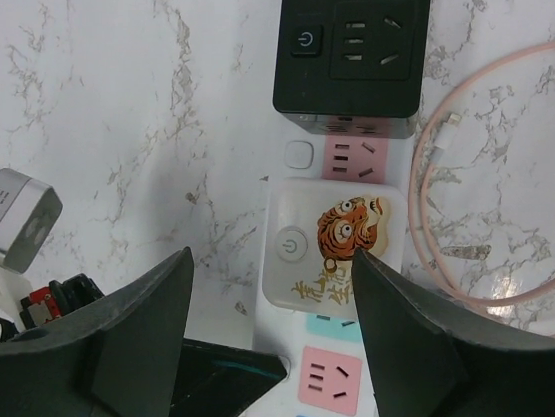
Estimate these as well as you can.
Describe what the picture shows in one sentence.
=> A gripper's dark fingers reach over a white power strip with pink and teal socket panels, with a white tiger-print block and a black socket block on it, and a pink cable lying on the marble-patterned surface to the right.
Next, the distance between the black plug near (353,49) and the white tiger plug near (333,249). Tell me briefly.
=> I get 8.0 cm.
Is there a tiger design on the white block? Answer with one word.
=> Yes
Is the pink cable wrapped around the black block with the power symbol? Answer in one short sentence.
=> No, the pink cable lies off to the right of it.
